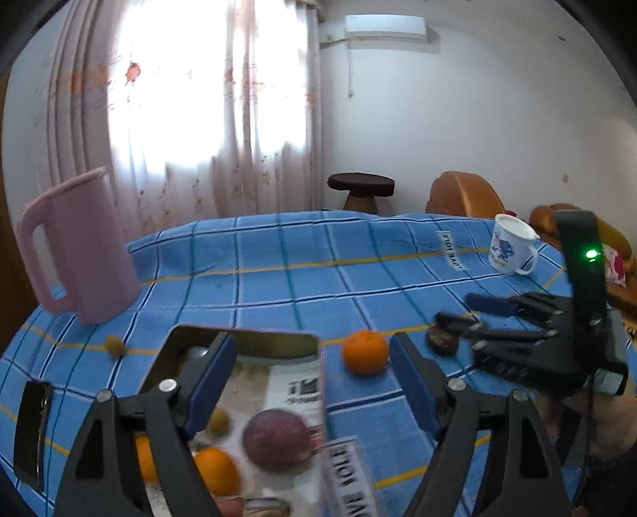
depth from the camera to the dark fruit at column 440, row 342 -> 22.9 centimeters
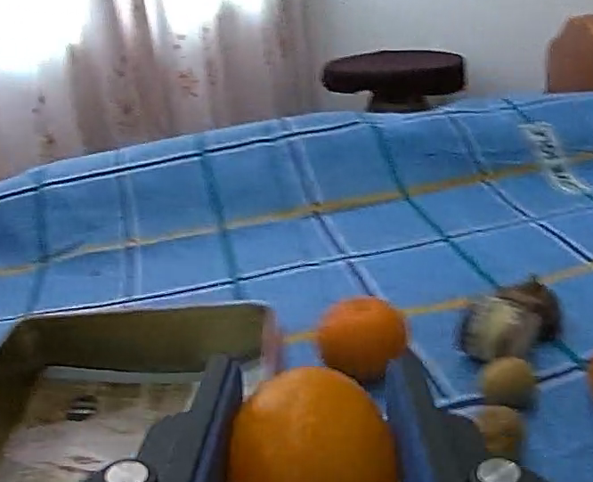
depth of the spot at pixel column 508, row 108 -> 50.3 centimeters
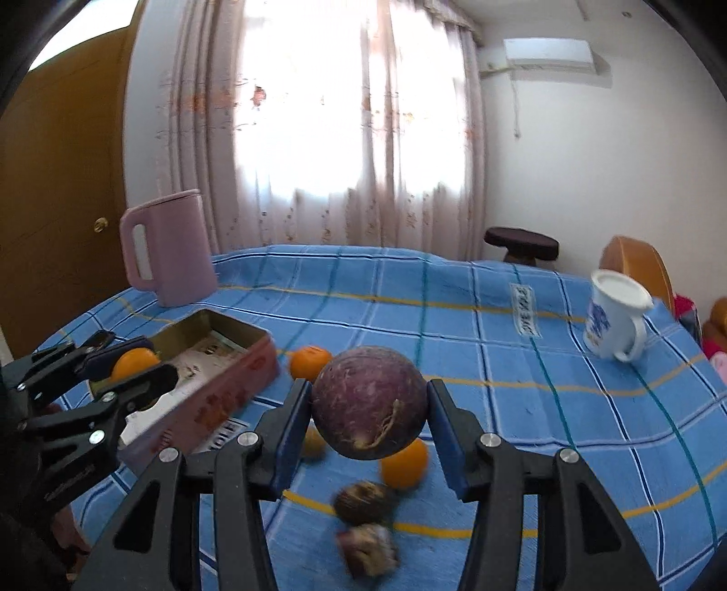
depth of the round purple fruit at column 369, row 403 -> 9.3 centimeters
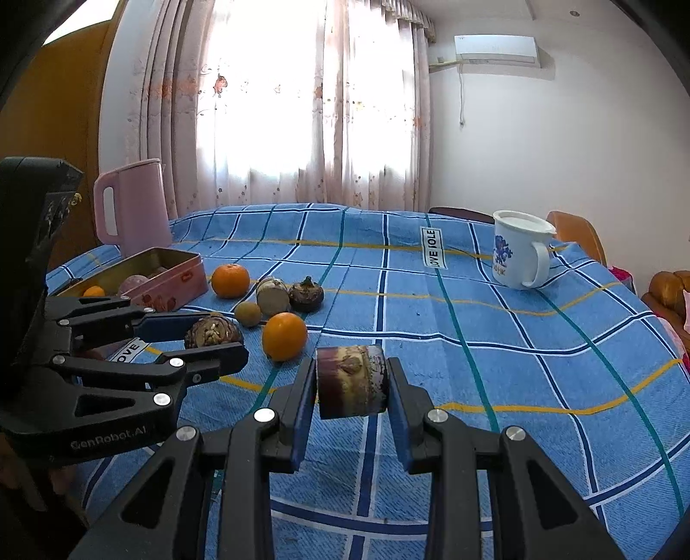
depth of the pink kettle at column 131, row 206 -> 40.4 centimeters
